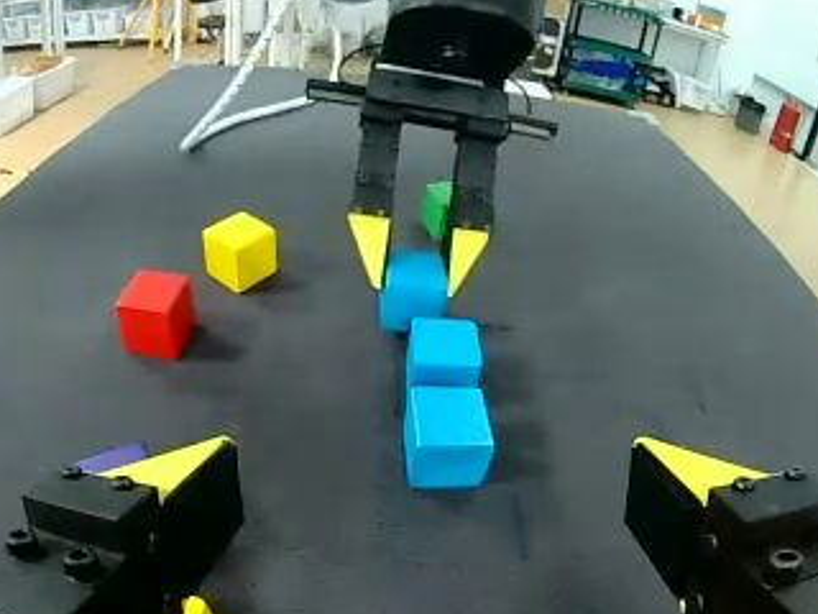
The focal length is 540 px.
How wide is the blue cube at <446, 423> from the gripper's point of view? Just about 1.3 in.
Estimate the distance that separates the blue cube at <446, 423> and the red cube at <157, 303>. About 5.6 in, straight-line.
ok so the yellow cube at <241, 244> and the blue cube at <446, 423>, which one is further away from the camera in this shot That would be the yellow cube.
Estimate the real-world distance between the green cube at <428, 211> and the yellow cube at <241, 244>. Approximately 5.4 in.
